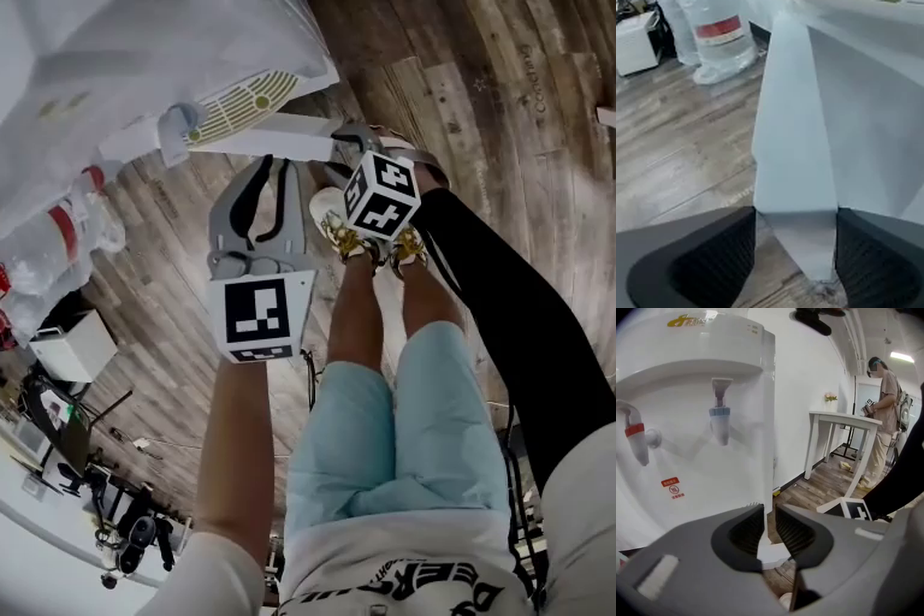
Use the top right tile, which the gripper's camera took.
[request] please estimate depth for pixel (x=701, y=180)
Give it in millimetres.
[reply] 592 mm.
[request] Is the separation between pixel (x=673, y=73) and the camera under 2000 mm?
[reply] Yes.
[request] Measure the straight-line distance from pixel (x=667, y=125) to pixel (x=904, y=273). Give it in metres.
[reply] 0.848 m.
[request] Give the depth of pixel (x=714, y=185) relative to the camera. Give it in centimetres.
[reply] 57.3 cm.
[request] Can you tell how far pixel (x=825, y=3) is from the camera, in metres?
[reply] 0.122 m.
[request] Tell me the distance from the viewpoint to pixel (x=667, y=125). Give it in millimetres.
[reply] 775 mm.
